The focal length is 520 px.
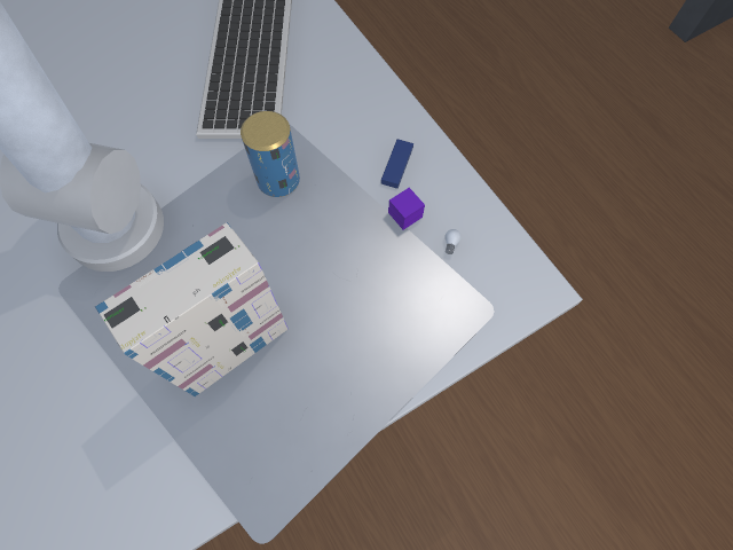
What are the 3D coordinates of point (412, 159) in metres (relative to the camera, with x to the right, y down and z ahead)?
(0.073, -0.182, 0.824)

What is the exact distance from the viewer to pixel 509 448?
4.975ft

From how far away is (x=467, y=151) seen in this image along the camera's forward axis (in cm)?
192.9

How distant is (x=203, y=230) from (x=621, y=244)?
59.08 inches

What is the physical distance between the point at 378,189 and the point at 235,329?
1.079ft

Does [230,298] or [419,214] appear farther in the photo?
[419,214]

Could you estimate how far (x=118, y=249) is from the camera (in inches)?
28.29

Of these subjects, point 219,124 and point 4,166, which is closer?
point 4,166

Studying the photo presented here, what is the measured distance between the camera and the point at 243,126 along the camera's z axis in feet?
2.277

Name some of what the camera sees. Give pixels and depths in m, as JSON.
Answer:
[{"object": "can", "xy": [270, 152], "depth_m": 0.689}, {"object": "cube", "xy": [406, 209], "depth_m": 0.743}, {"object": "block", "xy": [396, 163], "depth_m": 0.804}, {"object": "box", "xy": [196, 313], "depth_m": 0.506}]

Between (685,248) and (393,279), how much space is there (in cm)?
147.5

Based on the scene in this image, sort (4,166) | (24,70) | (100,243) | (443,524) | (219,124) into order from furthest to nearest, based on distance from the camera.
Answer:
(443,524)
(219,124)
(100,243)
(4,166)
(24,70)

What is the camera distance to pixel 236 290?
525 millimetres

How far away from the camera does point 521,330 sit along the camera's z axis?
71.4 cm

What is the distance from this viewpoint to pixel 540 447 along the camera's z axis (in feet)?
4.980

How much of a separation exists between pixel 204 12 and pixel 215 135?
292mm

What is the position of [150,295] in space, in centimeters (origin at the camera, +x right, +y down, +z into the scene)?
(-20.6, 1.9, 49.7)

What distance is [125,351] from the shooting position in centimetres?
47.6
